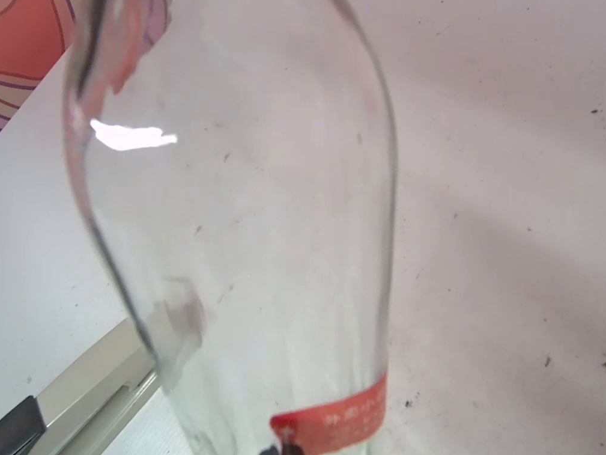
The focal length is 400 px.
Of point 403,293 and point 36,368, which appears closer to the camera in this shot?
point 403,293

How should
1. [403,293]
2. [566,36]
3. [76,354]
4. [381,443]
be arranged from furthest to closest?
[76,354]
[566,36]
[403,293]
[381,443]

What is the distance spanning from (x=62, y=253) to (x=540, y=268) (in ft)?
1.171

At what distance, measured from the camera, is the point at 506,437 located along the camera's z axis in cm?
18.7

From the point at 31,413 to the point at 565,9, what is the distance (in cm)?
39.4

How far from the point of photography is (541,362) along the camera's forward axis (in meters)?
0.194

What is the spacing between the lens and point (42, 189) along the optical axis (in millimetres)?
390

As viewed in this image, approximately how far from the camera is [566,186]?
0.222 meters

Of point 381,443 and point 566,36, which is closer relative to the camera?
point 381,443

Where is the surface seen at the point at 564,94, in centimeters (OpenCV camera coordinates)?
(15.0, -7.1, 24.3)

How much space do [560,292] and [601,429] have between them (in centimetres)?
5.7

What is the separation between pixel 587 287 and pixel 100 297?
12.41 inches

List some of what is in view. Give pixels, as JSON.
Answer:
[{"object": "red label", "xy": [343, 415]}]

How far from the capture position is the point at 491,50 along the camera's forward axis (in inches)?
10.71

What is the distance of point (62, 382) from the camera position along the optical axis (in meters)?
0.229

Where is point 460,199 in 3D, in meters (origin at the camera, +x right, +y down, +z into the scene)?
(0.090, -0.015, 0.240)

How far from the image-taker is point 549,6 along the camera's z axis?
270 millimetres

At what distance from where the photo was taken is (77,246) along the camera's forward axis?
1.115 ft
